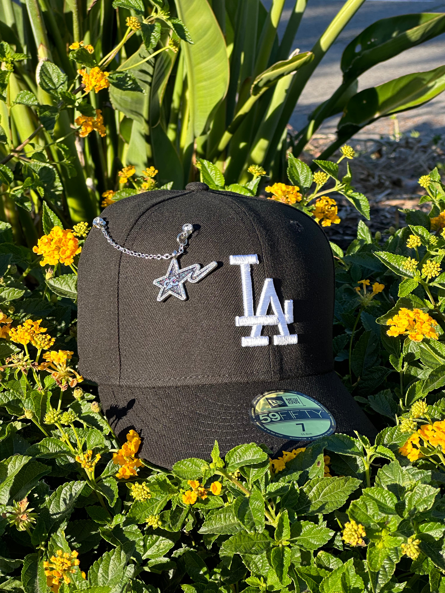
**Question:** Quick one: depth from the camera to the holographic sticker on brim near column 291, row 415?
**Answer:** The holographic sticker on brim near column 291, row 415 sits about 56.4 cm away.

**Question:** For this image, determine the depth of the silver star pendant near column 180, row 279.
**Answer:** The depth is 57.1 cm.

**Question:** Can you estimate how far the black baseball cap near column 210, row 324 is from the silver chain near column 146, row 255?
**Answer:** I get 6.2 cm.

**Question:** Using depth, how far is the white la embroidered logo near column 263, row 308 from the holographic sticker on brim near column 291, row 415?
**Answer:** ~7.1 cm

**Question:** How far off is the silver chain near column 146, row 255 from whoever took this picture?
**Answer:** 58.2 cm.

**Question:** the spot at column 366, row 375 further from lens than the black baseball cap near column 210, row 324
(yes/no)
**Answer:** yes

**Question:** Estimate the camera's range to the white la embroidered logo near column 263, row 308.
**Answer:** I'd say 57.6 cm.

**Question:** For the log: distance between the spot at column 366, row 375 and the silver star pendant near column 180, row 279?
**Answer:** About 18.5 cm.

